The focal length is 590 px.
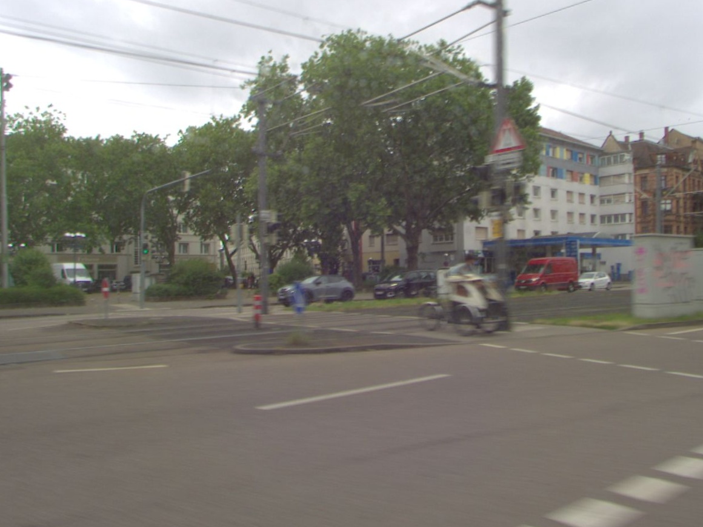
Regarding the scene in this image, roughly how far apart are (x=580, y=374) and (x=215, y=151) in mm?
60043

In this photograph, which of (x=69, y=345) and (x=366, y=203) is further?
(x=366, y=203)

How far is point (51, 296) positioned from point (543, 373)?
28.7 metres

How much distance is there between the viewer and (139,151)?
2482 inches

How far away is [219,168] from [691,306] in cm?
5524

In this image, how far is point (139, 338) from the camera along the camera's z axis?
12.8 m

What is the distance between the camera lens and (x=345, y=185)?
44.6m

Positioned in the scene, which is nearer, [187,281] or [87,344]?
[87,344]

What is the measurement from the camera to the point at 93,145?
5948 cm

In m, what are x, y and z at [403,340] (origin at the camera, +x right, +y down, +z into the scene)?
(0.98, 1.40, 11.21)

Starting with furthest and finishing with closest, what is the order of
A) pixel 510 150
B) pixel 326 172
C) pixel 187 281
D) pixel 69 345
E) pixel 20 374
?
pixel 326 172 > pixel 187 281 > pixel 510 150 > pixel 69 345 > pixel 20 374

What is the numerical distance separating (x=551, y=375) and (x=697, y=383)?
6.00 ft

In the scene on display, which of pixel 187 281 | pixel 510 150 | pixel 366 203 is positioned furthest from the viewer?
pixel 366 203

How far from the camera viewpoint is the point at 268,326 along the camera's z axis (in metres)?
15.2

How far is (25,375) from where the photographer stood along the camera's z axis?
27.1 feet

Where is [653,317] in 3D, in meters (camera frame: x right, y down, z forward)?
(7.52, 1.28, 14.77)

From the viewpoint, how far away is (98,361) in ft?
30.9

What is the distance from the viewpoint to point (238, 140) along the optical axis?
61.8m

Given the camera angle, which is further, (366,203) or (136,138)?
(136,138)

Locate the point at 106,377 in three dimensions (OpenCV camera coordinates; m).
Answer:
(-3.33, 1.48, 8.10)

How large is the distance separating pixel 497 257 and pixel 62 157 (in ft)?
159

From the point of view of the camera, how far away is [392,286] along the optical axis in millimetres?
33403

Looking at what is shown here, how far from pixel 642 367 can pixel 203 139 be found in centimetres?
5924
